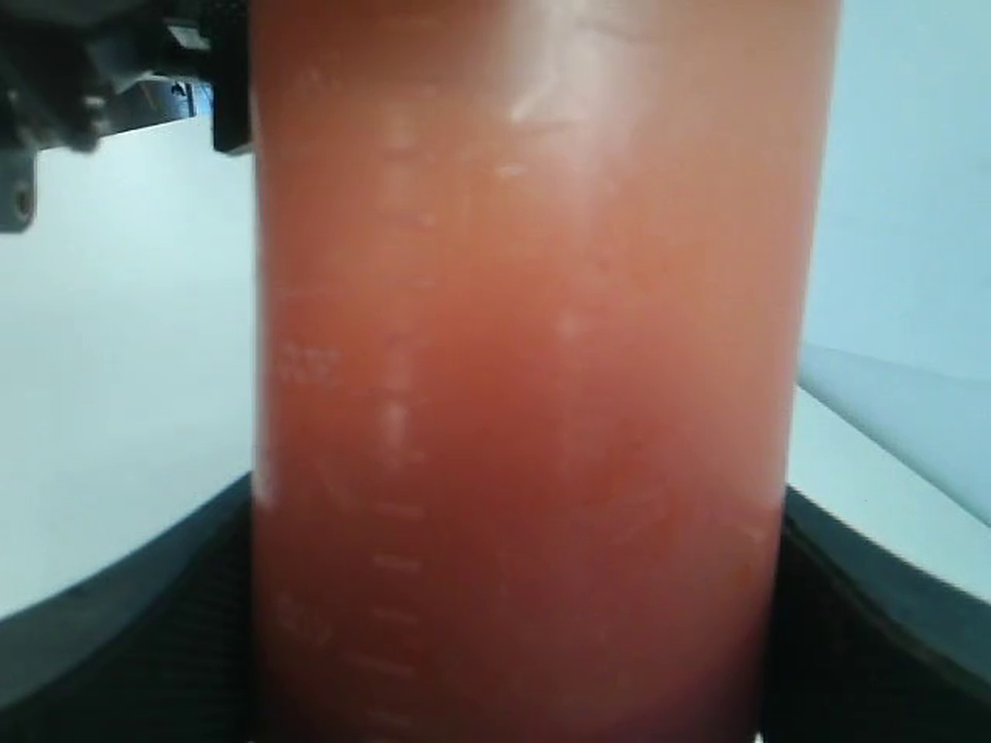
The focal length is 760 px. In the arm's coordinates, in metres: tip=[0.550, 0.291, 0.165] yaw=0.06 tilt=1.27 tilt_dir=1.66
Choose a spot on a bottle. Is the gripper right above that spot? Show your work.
Bottle: pixel (538, 209)
Going straight down, the gripper lands at: (504, 553)
Offset right in the picture ~ 0.007 m
Offset up in the picture ~ -0.013 m (measured in the arm's xy plane; from this camera angle, the point appears above the landing spot)
Picture right, in the arm's axes = (cos(yaw), sin(yaw)) = (cos(0.06), sin(0.06)) = (0.998, 0.060)
Picture up, in the arm's axes = (-sin(yaw), cos(yaw)) = (-0.060, 0.998)
Move = offset right * picture right + offset up * picture up = 0.007 * (0.998, 0.060) + (-0.013) * (-0.060, 0.998) = (0.008, -0.013) m
Target = tip + move = (0.550, 0.291) + (0.008, -0.013) = (0.558, 0.278) m
Length of the move = sqrt(0.008**2 + (-0.013)**2) = 0.015 m
Lined up (within 0.02 m)? 0.015 < 0.02, so yes
